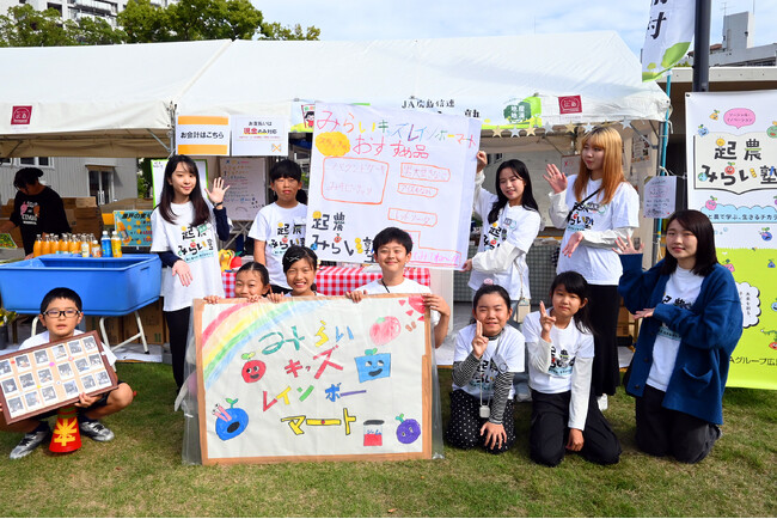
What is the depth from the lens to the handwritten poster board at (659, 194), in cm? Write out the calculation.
Edge pixels: (659, 175), (659, 218)
Actual size parallel to the image plane ≈ 31.4 cm
Size in the image = 218 − 175 = 43 px
Focal length ≈ 540 px
Depth = focal length × actual size ÷ size in the image = 540 × 31.4 ÷ 43 = 394.3 cm
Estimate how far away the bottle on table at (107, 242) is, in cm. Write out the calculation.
Edge pixels: (104, 230), (107, 257)
Actual size parallel to the image plane ≈ 24.9 cm
Size in the image = √((107 − 104)² + (257 − 230)²) = 27 px
Depth = focal length × actual size ÷ size in the image = 540 × 24.9 ÷ 27 = 498.0 cm
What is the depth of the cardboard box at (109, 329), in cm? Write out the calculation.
Edge pixels: (81, 327), (123, 327)
Actual size parallel to the image plane ≈ 39.3 cm
Size in the image = 123 − 81 = 42 px
Depth = focal length × actual size ÷ size in the image = 540 × 39.3 ÷ 42 = 505.3 cm
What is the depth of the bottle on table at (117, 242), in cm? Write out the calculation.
Edge pixels: (115, 230), (118, 257)
Actual size parallel to the image plane ≈ 24.8 cm
Size in the image = √((118 − 115)² + (257 − 230)²) = 27 px
Depth = focal length × actual size ÷ size in the image = 540 × 24.8 ÷ 27 = 496.0 cm
